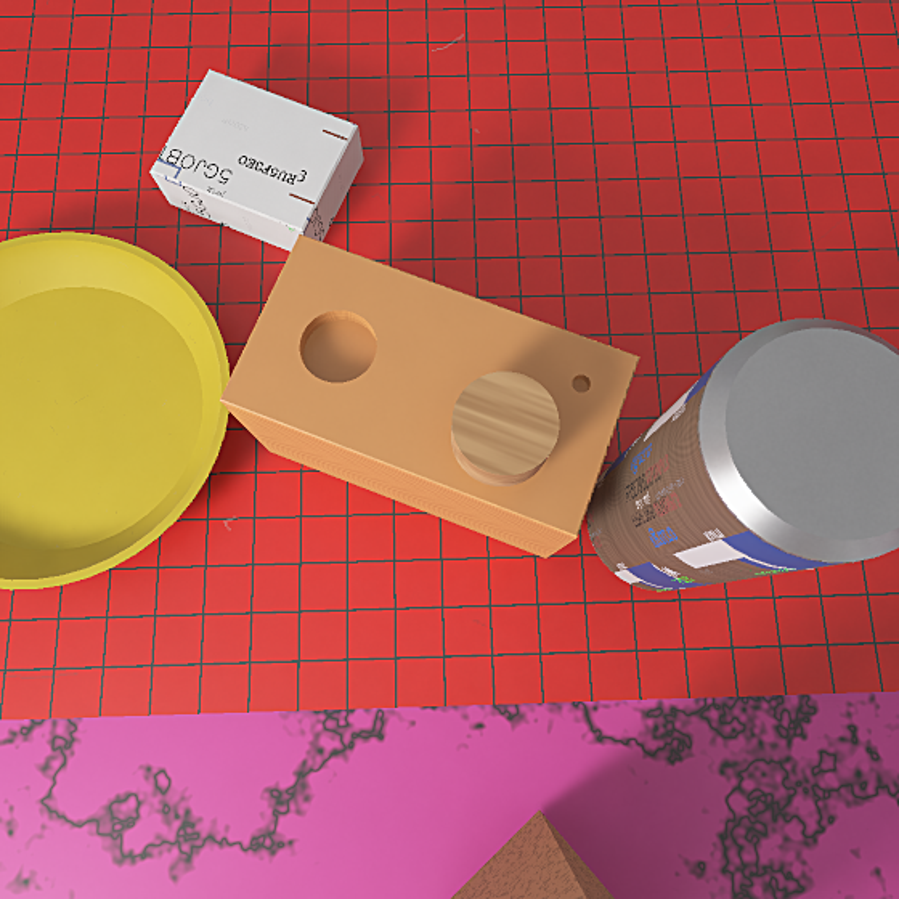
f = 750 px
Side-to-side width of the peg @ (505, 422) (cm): 3.0
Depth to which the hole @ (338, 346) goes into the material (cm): 0.7
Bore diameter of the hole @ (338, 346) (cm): 2.4
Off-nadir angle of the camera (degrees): 13
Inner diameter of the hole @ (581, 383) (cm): 0.6
